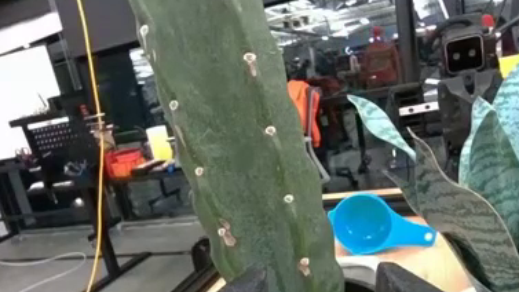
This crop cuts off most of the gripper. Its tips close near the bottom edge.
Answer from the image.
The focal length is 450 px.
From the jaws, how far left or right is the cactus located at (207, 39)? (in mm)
Close to 40mm to the left.
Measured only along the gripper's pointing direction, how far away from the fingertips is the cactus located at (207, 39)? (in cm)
Close to 9.5cm.
